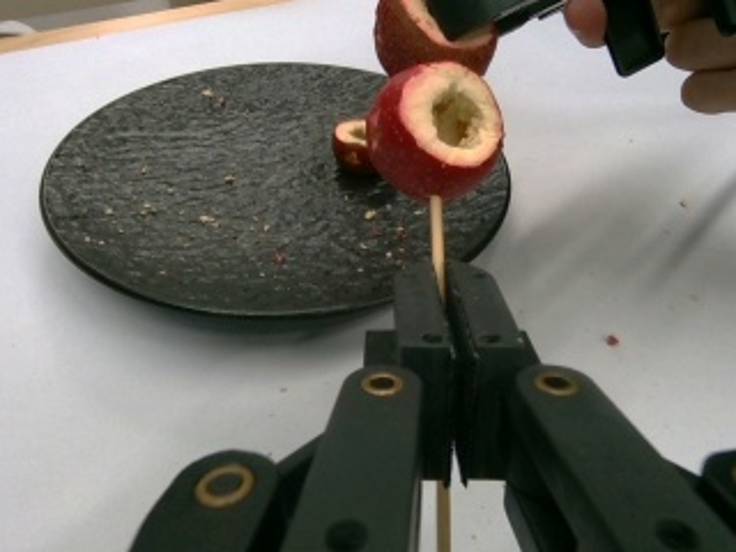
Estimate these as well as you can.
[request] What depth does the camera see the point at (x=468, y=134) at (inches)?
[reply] 4.8 in.
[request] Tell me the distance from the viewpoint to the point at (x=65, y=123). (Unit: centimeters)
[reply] 29.3 cm.
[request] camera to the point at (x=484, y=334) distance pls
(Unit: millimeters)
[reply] 79 mm.
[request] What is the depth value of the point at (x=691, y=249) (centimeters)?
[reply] 23.6 cm.
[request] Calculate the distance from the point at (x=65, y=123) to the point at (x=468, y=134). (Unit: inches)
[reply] 10.5 in.
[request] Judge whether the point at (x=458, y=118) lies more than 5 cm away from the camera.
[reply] Yes.
